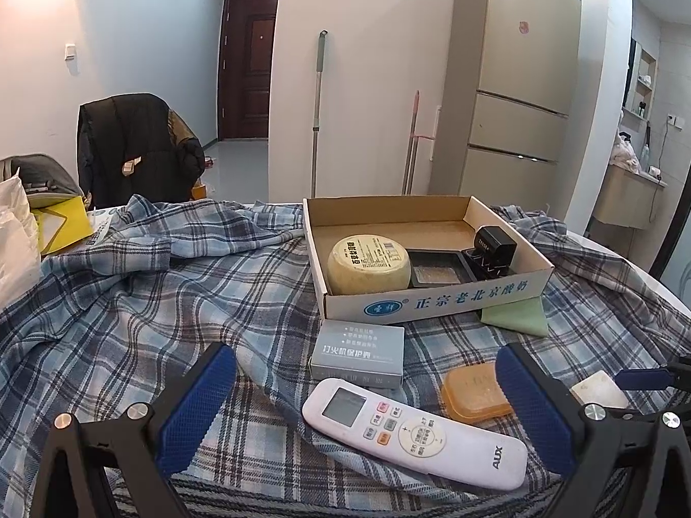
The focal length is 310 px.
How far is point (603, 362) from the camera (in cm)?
23.2
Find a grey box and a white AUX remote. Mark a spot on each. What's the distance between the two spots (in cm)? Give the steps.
Grey box: at (359, 353), depth ≈ 21.1 cm
White AUX remote: at (413, 430), depth ≈ 16.6 cm
Offset across the image ≈ 4.9 cm
Depth offset = 21.1 - 16.6 = 4.5 cm
Straight-line distance = √(offset across the image² + depth offset²) = √(4.9² + 4.5²) = 6.7 cm
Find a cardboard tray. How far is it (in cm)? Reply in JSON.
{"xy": [433, 302], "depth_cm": 26.1}
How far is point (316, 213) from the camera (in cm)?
38.8
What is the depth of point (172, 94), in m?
2.381
